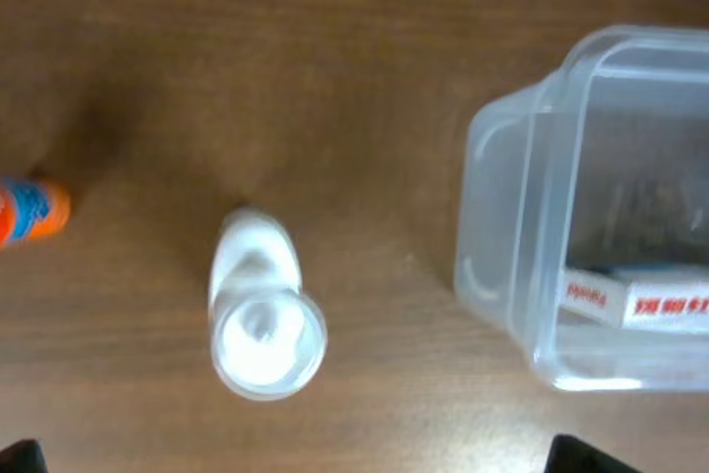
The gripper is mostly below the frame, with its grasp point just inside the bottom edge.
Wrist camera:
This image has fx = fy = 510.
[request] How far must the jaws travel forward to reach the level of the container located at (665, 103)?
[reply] Along the gripper's pointing direction, the container located at (665, 103) lies ahead of the fingertips by 232 mm.
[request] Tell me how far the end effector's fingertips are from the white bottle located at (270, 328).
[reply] The straight-line distance between the gripper tips and the white bottle located at (270, 328) is 46 mm.
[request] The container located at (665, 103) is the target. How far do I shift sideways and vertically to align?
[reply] The horizontal and vertical correction to target the container located at (665, 103) is 207 mm right and 38 mm up.
